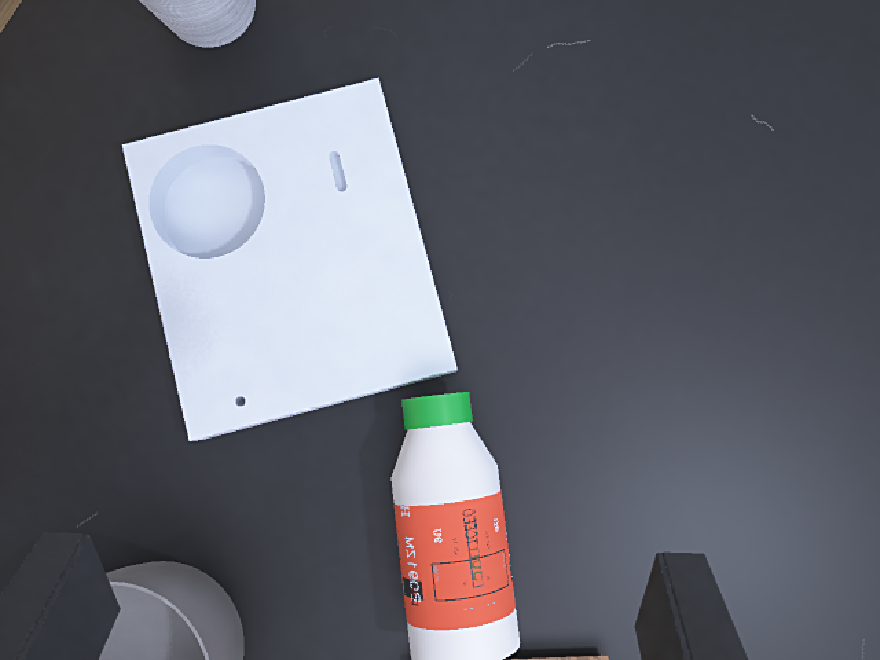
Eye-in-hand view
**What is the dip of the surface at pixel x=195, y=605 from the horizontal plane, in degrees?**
88°

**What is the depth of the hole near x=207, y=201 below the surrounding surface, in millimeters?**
17 mm

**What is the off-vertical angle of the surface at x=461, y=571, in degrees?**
84°

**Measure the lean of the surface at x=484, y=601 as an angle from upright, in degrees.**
64°

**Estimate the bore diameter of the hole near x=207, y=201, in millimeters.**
54 mm

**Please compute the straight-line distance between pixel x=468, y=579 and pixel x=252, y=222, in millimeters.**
193 mm

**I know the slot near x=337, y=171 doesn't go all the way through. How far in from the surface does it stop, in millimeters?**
5 mm

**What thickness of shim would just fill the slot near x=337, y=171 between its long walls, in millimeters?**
5 mm

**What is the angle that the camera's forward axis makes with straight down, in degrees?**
6°

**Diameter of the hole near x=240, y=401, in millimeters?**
5 mm

